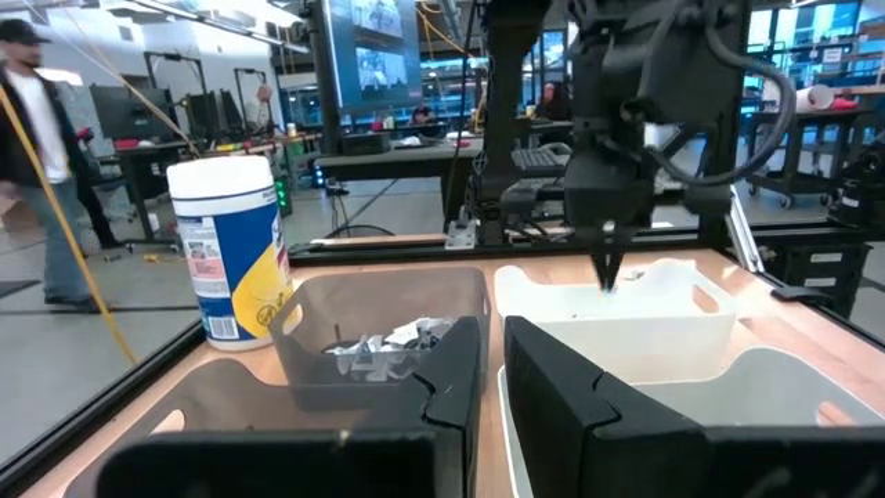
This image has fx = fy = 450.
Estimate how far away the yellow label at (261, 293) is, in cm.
49.3
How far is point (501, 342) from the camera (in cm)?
47.5
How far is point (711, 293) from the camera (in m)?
0.403
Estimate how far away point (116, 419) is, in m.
0.393
